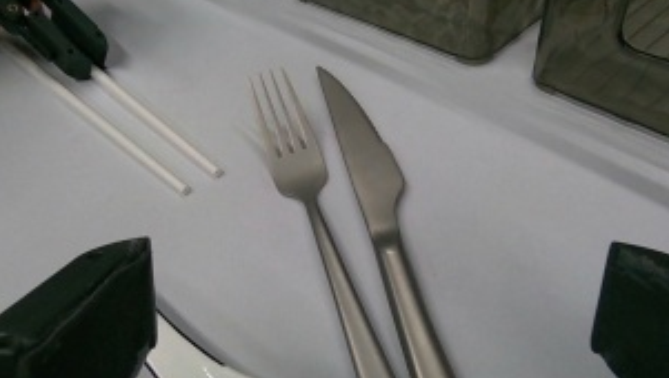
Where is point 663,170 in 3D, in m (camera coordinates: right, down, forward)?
(0.123, -0.007, 0.182)

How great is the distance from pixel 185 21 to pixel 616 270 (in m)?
0.320

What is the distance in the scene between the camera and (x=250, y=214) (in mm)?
201

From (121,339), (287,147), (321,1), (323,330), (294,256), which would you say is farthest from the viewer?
(321,1)

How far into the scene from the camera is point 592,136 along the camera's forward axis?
0.200 metres

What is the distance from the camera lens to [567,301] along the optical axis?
0.153 meters

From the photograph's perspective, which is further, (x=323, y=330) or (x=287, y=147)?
(x=287, y=147)

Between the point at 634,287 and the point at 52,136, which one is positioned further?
the point at 52,136

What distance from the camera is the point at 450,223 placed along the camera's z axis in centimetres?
18.1

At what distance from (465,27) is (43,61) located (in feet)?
0.912

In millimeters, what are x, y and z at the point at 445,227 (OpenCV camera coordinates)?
(41, 15, 180)

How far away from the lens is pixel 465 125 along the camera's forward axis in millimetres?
216

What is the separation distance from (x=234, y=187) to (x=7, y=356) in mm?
162

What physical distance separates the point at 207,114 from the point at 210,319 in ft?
0.403

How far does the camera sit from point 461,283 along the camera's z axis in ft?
0.535

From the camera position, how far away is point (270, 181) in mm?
212

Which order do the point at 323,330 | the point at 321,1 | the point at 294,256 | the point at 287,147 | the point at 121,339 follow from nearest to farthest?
1. the point at 121,339
2. the point at 323,330
3. the point at 294,256
4. the point at 287,147
5. the point at 321,1

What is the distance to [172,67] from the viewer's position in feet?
0.965

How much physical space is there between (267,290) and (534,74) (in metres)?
0.153

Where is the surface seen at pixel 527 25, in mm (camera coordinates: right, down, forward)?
(99, -83, 254)

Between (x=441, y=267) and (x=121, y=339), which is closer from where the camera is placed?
(x=121, y=339)

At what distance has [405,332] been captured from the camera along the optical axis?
15.3cm

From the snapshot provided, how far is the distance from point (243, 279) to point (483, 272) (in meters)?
0.086
